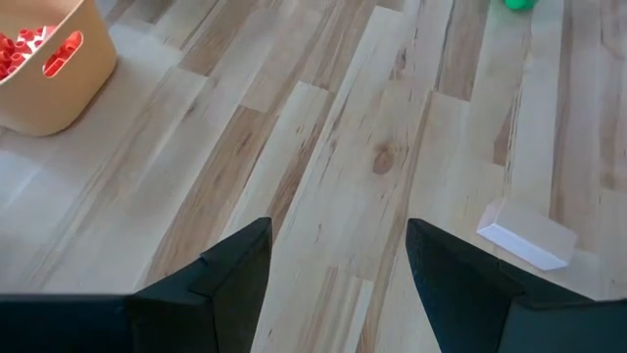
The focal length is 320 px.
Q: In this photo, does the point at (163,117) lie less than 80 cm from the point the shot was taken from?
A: yes
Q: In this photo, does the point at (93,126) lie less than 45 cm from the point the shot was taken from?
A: yes
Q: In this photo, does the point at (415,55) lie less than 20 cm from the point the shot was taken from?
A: no
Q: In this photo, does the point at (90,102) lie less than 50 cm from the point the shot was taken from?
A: yes
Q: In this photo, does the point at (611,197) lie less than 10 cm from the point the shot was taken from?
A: no
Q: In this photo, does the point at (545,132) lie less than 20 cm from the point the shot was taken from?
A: no
